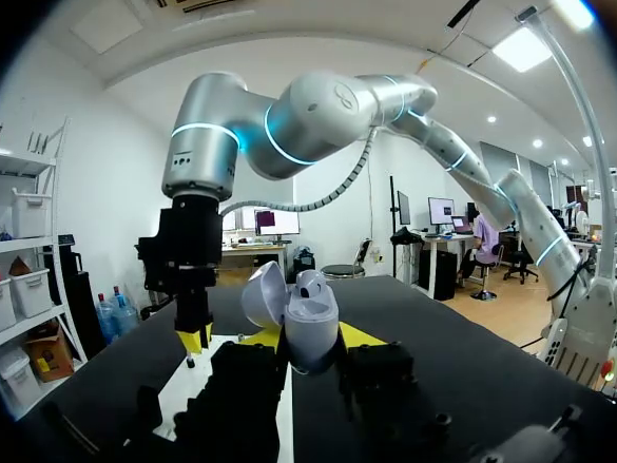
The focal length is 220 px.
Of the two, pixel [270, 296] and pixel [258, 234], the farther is pixel [258, 234].
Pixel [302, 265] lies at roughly 2.5 meters from the camera.
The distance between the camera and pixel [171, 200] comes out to 2.8 meters.
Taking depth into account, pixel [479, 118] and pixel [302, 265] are 3.2 meters apart.
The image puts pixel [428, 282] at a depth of 2.2 meters.
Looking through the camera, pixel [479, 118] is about 2.2 meters away.
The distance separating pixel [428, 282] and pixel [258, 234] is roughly 2.0 meters.
